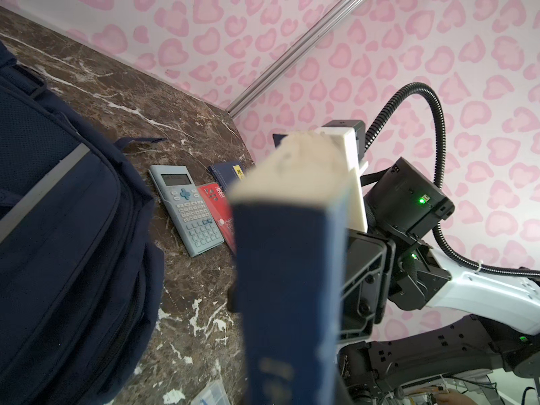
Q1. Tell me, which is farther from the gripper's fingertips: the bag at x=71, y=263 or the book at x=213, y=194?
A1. book

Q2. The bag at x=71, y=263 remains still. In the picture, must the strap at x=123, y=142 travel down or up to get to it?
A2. down

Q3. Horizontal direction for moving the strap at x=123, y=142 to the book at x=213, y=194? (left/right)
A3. right

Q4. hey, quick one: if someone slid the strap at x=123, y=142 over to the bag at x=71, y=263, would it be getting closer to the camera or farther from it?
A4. closer

